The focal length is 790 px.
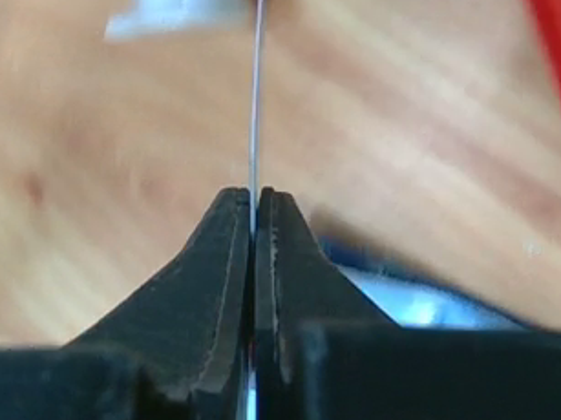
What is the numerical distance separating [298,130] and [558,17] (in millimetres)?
124

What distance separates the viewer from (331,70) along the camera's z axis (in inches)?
12.37

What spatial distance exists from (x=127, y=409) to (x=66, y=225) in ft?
1.238

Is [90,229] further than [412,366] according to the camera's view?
Yes

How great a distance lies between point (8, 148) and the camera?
0.414 m

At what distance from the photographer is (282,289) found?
0.310 feet

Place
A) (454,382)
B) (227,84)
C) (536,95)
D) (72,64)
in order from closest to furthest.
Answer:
(454,382)
(536,95)
(227,84)
(72,64)

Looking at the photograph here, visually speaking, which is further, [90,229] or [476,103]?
[90,229]

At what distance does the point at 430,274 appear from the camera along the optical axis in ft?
1.022

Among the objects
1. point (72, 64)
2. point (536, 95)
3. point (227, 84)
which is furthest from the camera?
point (72, 64)

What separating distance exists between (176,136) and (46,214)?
0.318 feet

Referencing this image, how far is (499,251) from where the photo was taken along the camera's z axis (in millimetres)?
296

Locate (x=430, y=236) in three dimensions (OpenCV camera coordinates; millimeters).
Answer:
(58, 9, 308)

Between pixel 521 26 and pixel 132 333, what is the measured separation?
0.760ft

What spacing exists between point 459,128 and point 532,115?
1.06 inches

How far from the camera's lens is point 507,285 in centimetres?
29.8

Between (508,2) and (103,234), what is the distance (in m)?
0.223

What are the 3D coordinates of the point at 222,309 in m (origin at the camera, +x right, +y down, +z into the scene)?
(-0.007, 0.011, 0.089)

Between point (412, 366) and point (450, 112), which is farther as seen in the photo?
point (450, 112)

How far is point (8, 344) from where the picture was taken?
442 mm

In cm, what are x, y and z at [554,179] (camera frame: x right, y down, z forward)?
(9.7, -1.1, 28.2)

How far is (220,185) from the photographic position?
352 mm

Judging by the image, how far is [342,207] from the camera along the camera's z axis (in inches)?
12.76
